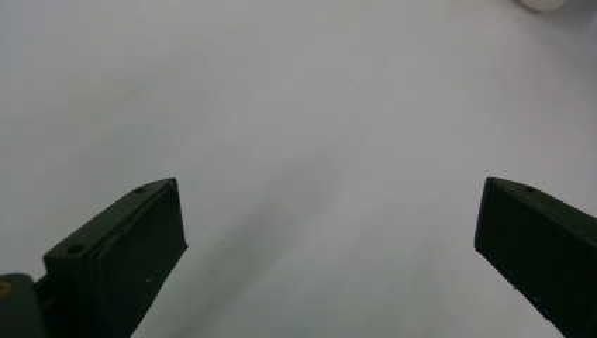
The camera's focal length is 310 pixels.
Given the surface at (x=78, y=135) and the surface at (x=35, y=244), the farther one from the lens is the surface at (x=78, y=135).
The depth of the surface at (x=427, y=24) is 246 millimeters.
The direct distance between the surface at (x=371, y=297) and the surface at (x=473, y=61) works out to 204 millimeters.
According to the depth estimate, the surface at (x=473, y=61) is 242 millimeters from the camera.
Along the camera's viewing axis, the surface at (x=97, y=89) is 162 millimeters out.
